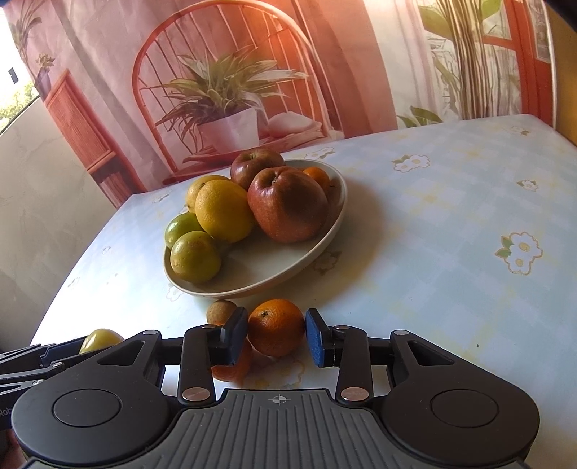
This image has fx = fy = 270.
The vector from the longan located at (x=221, y=312) to the large red apple located at (x=287, y=204) has a length of 95 mm.
The camera is separated from the fruit plate located at (x=335, y=217) by 227 mm.
As the crow flies, the lime located at (x=195, y=256) to the fruit plate located at (x=335, y=217) is 126 mm.
A string stretched from the spot at pixel (x=489, y=304) to the spot at pixel (x=468, y=68) would measure 459 mm.
Between the spot at pixel (x=246, y=169) and the longan located at (x=221, y=312), the lens is nearest to the longan located at (x=221, y=312).
The large red apple located at (x=287, y=204) and the spot at pixel (x=489, y=304) differ in depth, and the closer of them is the spot at pixel (x=489, y=304).
Of the lime located at (x=195, y=256) and the spot at pixel (x=468, y=68), the one farther from the camera is the spot at pixel (x=468, y=68).
